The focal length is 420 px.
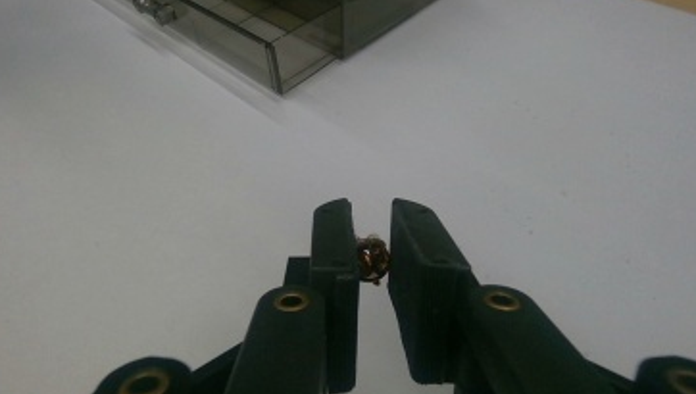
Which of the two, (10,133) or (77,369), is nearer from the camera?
(77,369)

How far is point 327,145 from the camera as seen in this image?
0.21m

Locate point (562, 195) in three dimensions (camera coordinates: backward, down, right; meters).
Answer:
(-0.197, -0.001, 0.098)

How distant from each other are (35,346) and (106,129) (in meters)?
0.12

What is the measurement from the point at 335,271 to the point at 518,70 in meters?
0.23

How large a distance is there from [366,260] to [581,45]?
0.842 feet

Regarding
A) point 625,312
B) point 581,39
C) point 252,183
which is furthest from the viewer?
point 581,39

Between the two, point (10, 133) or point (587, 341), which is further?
point (10, 133)

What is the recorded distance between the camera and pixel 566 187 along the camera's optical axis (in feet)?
0.66

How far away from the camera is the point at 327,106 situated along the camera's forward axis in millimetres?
232

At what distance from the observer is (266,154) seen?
0.682 ft

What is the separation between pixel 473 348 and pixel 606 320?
12.1 cm

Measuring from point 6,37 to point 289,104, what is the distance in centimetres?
22.0

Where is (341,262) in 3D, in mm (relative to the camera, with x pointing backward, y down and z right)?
(-77, 12, -1)

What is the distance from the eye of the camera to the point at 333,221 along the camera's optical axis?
93 mm

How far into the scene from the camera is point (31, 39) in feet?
0.91

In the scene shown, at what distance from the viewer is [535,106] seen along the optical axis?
23.7cm

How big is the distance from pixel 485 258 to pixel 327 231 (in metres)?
0.11

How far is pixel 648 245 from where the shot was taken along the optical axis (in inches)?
7.13

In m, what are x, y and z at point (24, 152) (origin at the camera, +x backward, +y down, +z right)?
(-0.207, -0.023, -0.169)

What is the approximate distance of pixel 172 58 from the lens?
0.858ft

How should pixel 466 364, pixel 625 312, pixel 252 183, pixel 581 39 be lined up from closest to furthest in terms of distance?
1. pixel 466 364
2. pixel 625 312
3. pixel 252 183
4. pixel 581 39

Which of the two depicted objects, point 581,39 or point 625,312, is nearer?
point 625,312
